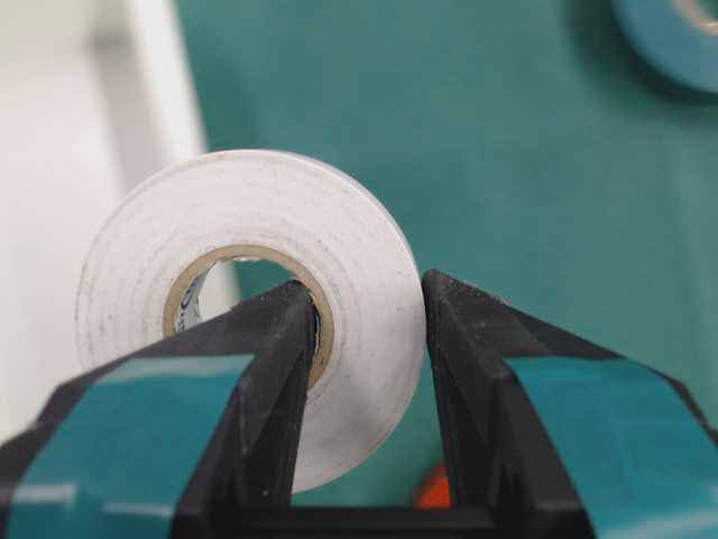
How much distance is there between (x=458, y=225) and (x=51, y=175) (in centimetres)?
14.3

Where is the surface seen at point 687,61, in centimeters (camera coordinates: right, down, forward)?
(11.1, -6.7, 23.4)

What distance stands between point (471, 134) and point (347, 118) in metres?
0.043

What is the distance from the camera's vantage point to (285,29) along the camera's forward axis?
24.6cm

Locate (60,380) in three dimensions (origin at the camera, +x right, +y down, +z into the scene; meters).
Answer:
(-0.102, 0.040, 0.251)

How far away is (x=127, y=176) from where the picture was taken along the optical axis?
249 millimetres

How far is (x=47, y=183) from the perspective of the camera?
9.90 inches

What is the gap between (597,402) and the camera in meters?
0.074

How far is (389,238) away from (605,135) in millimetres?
139

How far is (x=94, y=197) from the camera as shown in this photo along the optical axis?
0.250 m

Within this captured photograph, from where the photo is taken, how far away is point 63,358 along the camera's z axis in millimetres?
251

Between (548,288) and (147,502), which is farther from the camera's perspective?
(548,288)

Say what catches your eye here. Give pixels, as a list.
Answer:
- white tape roll [364,298]

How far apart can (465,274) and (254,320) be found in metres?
0.144

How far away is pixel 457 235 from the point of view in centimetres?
24.1

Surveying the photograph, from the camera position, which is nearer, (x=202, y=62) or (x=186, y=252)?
(x=186, y=252)

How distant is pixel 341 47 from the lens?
0.245 meters

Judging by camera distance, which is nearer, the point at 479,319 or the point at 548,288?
the point at 479,319
